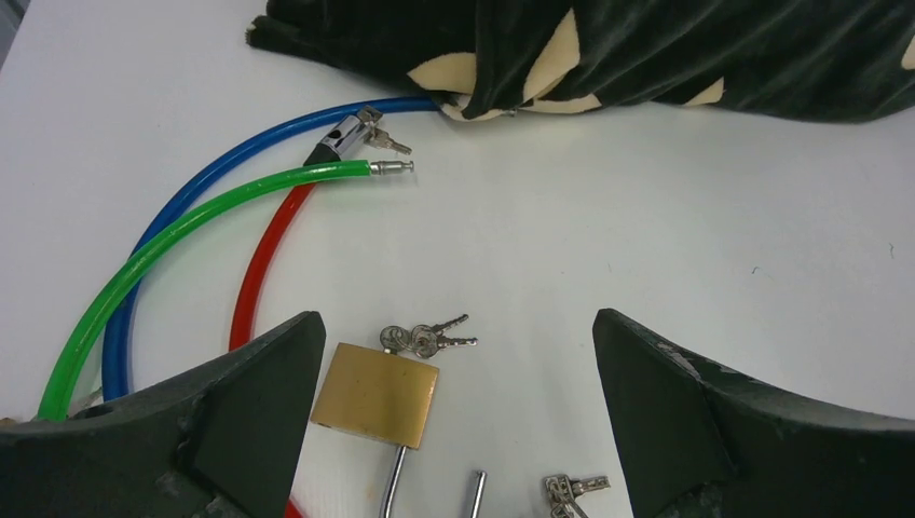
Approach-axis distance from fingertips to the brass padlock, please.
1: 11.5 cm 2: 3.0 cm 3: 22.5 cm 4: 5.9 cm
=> 2: 3.0 cm
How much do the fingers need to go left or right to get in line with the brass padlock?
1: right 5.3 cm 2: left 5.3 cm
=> 2: left 5.3 cm
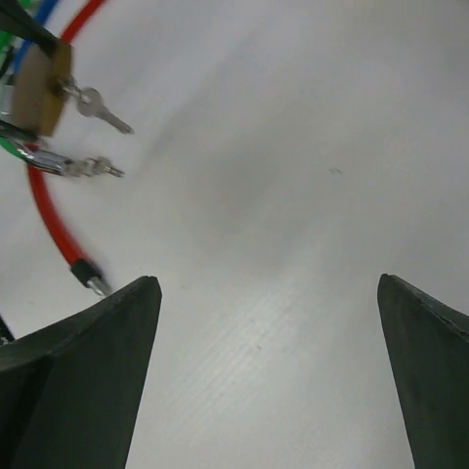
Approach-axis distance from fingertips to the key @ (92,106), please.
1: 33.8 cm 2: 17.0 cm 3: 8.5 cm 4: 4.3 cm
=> 2: 17.0 cm
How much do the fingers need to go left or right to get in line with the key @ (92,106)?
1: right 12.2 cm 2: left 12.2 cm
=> 2: left 12.2 cm
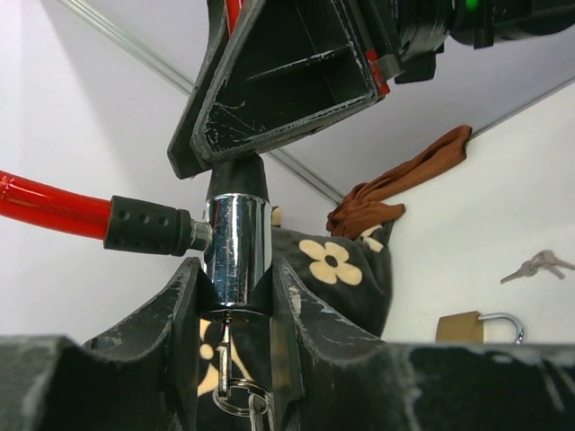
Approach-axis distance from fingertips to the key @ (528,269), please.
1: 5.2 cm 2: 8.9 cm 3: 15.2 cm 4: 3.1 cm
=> 3: 15.2 cm
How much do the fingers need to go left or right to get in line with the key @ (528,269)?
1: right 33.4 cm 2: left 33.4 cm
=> 1: right 33.4 cm
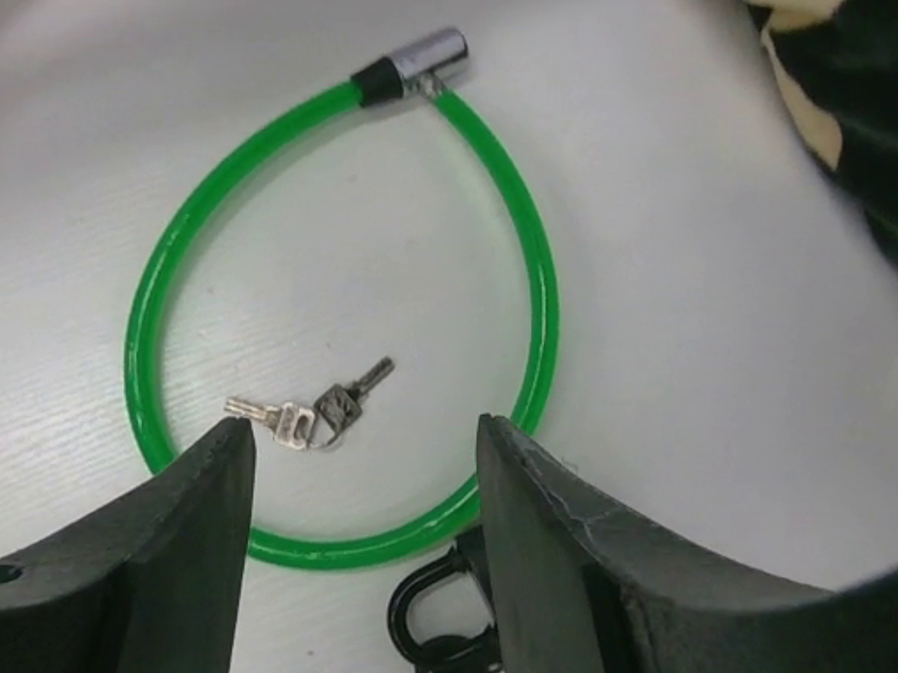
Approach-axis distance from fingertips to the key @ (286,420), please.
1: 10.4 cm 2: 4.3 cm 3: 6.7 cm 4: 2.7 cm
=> 1: 10.4 cm
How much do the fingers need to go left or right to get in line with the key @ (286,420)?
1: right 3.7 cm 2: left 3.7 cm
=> 2: left 3.7 cm
